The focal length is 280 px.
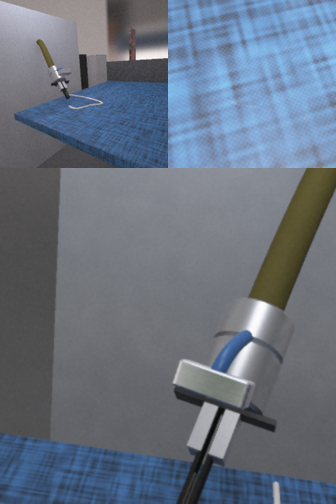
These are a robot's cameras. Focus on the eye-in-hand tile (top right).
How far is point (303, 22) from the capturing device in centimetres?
17.0

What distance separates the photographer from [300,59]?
0.520ft

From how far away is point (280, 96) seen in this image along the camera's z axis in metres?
0.150

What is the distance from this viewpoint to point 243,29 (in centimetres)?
17.3

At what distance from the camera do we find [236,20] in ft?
0.582

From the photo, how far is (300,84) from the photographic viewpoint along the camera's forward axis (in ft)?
0.497
